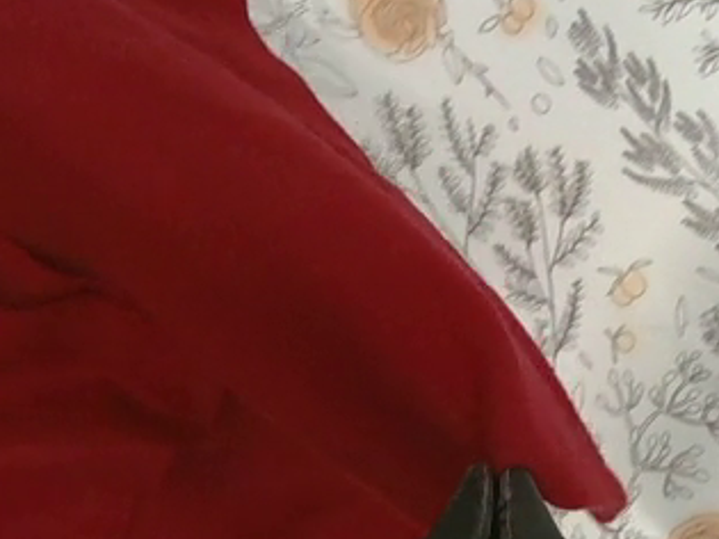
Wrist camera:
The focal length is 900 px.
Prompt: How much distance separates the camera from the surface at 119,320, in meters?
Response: 0.237 m, roughly.

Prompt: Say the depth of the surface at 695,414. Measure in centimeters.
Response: Its depth is about 30.6 cm.

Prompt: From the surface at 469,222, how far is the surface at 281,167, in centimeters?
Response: ~11.0 cm

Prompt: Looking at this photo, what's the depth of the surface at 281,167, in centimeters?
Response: It's roughly 20.6 cm from the lens.

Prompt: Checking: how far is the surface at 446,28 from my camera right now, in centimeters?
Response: 30.3 cm from the camera.

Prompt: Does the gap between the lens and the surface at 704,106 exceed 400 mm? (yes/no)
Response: No

